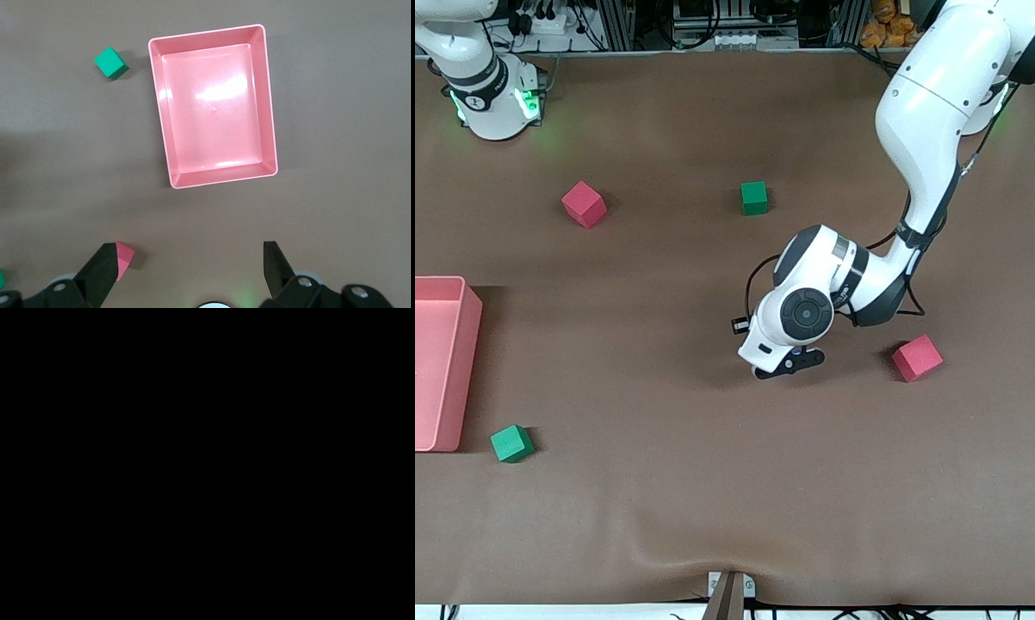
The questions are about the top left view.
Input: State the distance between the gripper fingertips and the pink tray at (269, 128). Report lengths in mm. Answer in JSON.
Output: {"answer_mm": 435}
